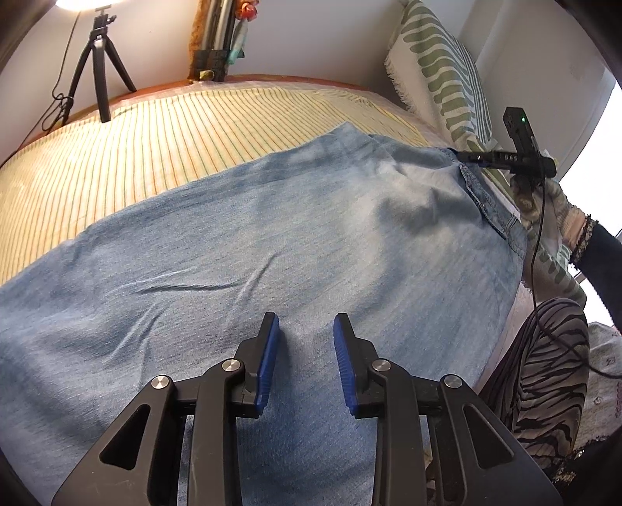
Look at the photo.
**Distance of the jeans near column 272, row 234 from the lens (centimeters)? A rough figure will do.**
approx. 17 centimeters

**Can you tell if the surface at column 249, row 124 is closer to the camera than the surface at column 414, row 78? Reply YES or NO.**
YES

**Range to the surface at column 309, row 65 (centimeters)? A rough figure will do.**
approx. 49 centimeters

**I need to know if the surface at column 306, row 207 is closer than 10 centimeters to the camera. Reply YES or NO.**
NO

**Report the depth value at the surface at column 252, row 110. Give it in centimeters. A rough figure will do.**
approx. 31 centimeters

